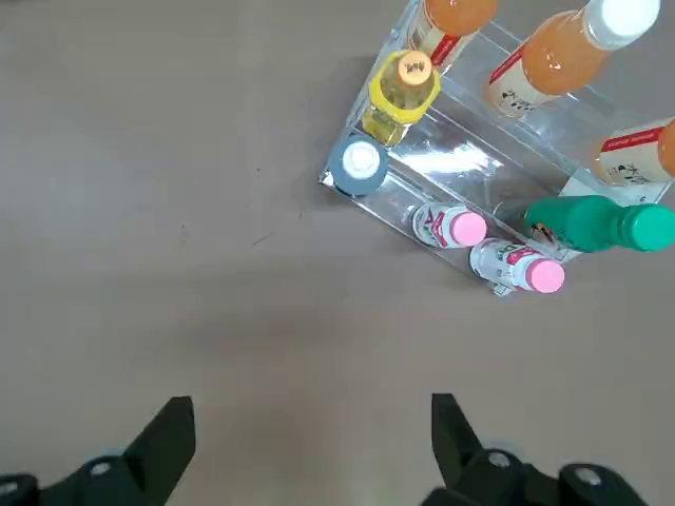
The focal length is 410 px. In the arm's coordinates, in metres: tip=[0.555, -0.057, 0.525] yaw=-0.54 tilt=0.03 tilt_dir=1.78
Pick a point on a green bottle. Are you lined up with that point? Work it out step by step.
Green bottle: pixel (589, 224)
Where the gripper would land: (340, 257)
Error right in the image ≈ 0.271 m
Error up in the image ≈ 0.058 m
Image right, in the arm's axes = (cos(yaw), sin(yaw)) = (cos(-0.54), sin(-0.54)) = (0.858, -0.514)
Image up, in the arm's axes = (-sin(yaw), cos(yaw)) = (0.514, 0.858)
Move = error right × image right + error up × image up = 0.271 × (0.858, -0.514) + 0.058 × (0.514, 0.858) = (0.262, -0.090) m
New position = tip + move = (0.555, -0.057) + (0.262, -0.090) = (0.817, -0.147) m
Distance to move = √(0.262² + (-0.090)²) = 0.277 m
Lined up (within 0.02 m)? 0.277 ≥ 0.02, so no
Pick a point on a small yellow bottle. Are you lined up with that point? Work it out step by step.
Small yellow bottle: pixel (404, 86)
Where the gripper would land: (340, 257)
Error right in the image ≈ 0.062 m
Error up in the image ≈ 0.178 m
Image right, in the arm's axes = (cos(yaw), sin(yaw)) = (cos(-0.54), sin(-0.54)) = (0.858, -0.514)
Image up, in the arm's axes = (-sin(yaw), cos(yaw)) = (0.514, 0.858)
Move = error right × image right + error up × image up = 0.062 × (0.858, -0.514) + 0.178 × (0.514, 0.858) = (0.145, 0.121) m
New position = tip + move = (0.555, -0.057) + (0.145, 0.121) = (0.700, 0.064) m
Distance to move = √(0.145² + 0.121²) = 0.189 m
Lined up (within 0.02 m)? 0.189 ≥ 0.02, so no
